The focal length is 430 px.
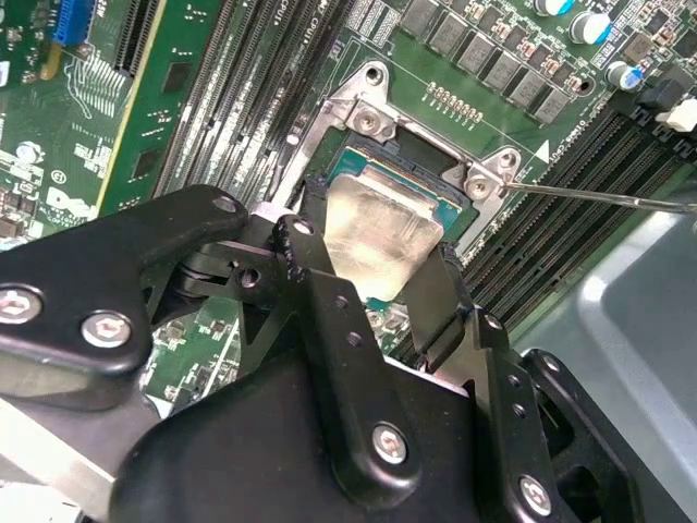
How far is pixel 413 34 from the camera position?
0.130m

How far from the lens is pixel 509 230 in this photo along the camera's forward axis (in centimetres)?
16.8

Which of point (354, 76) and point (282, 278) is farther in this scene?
point (354, 76)

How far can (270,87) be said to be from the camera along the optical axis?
139mm

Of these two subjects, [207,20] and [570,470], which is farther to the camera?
[207,20]

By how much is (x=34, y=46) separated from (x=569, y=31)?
15.4 cm

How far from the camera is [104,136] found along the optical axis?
149 millimetres

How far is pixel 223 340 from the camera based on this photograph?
7.91 inches

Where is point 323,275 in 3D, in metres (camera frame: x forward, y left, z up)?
(0.093, 0.005, -0.003)

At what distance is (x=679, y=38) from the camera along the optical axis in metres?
0.132

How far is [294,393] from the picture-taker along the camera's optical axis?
7.0cm

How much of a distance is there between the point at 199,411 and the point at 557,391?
84mm

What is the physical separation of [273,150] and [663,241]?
0.149m

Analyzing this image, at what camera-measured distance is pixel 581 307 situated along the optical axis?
17.9cm

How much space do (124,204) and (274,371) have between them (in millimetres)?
97

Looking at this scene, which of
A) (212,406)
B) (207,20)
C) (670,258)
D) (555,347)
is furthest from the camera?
(555,347)

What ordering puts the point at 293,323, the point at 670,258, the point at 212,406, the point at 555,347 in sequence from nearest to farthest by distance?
the point at 212,406 < the point at 293,323 < the point at 670,258 < the point at 555,347

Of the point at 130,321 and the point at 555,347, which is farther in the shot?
the point at 555,347

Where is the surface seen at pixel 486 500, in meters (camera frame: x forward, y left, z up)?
(0.067, -0.022, -0.038)

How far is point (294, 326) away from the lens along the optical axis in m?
0.091

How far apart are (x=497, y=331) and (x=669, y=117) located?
0.283 ft

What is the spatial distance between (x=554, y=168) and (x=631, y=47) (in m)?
0.042

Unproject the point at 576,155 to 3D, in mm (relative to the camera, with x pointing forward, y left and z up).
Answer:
(151, -81, 37)
